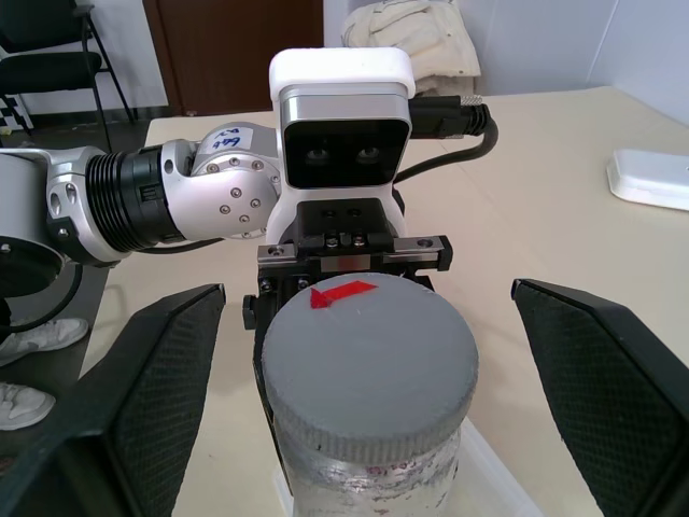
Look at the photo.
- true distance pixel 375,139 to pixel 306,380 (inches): 3.5
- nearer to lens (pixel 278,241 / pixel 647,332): pixel 647,332
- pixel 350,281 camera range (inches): 4.3
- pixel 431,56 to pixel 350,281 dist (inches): 40.9
